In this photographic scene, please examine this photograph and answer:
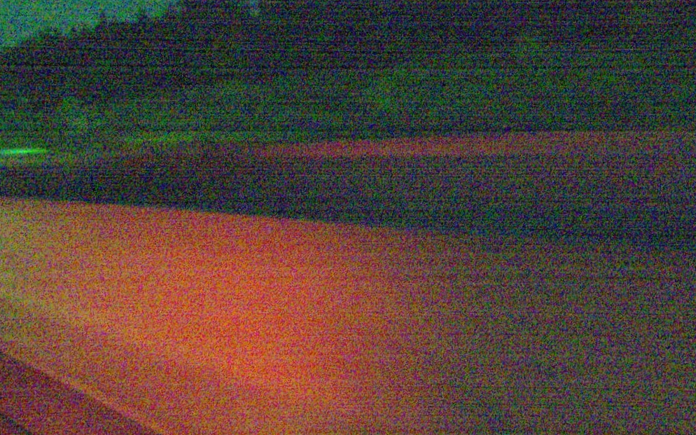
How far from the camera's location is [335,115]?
43363 mm

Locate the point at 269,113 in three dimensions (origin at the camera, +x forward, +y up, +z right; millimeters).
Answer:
(49774, 7177, -5437)

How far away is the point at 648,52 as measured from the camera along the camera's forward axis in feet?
101

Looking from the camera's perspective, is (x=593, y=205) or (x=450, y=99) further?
(x=450, y=99)

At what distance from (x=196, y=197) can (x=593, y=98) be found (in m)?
25.7

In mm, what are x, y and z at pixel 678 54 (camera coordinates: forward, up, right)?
(29129, 6985, 14762)

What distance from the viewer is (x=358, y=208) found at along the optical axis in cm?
530

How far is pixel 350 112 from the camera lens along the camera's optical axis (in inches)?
1670

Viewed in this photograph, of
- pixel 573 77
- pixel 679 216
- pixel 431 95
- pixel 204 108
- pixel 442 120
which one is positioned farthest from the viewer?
pixel 204 108

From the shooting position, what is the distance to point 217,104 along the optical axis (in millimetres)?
58285

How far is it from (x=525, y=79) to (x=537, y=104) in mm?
3079

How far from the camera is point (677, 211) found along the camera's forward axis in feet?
11.2

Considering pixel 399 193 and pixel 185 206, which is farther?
pixel 185 206

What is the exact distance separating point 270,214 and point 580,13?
201ft

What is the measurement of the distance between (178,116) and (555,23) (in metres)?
34.9

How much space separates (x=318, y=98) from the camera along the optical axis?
156ft

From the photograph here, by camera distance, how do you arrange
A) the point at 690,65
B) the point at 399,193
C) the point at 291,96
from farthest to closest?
the point at 291,96 > the point at 690,65 > the point at 399,193

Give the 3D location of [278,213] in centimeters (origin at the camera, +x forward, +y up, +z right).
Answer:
(614, 4, -58)

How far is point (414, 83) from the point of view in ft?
133

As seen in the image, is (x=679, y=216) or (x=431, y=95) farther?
(x=431, y=95)

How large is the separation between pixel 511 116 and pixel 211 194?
26780mm

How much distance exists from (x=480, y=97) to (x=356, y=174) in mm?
30953

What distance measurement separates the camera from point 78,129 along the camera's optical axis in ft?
226
